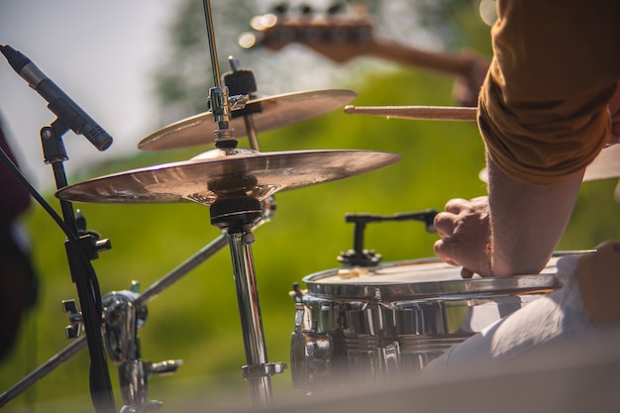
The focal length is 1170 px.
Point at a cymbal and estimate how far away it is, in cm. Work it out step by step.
Position in the image: (226, 175)
Edges: (56, 193), (398, 157)
Size in pixels = √((398 − 56)² + (193 − 157)²) = 344 px
True size ≈ 39.0 cm
Distance from the camera = focal length × true size ÷ size in pixels = 1170 × 39.0 ÷ 344 = 132.6 cm
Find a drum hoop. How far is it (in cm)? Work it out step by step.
Position in the image: (428, 286)
Edges: (307, 286), (561, 284)
Size in pixels = √((561 − 307)² + (286 − 284)²) = 254 px
True size ≈ 28.3 cm
Distance from the camera = focal length × true size ÷ size in pixels = 1170 × 28.3 ÷ 254 = 130.4 cm
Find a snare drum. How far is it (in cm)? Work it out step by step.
Position in the image: (396, 317)
Edges: (291, 345), (557, 277)
Size in pixels = √((557 − 291)² + (345 − 277)²) = 275 px
True size ≈ 31.3 cm
Distance from the camera = focal length × true size ÷ size in pixels = 1170 × 31.3 ÷ 275 = 133.2 cm
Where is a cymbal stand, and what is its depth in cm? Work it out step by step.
Position in the image: (248, 291)
Edges: (232, 198), (265, 406)
Size in pixels = √((265 − 232)² + (406 − 198)²) = 211 px
True size ≈ 25.0 cm
Distance from the camera = focal length × true size ÷ size in pixels = 1170 × 25.0 ÷ 211 = 138.6 cm
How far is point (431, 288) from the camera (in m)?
1.310
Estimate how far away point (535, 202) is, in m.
1.286
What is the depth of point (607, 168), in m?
1.571
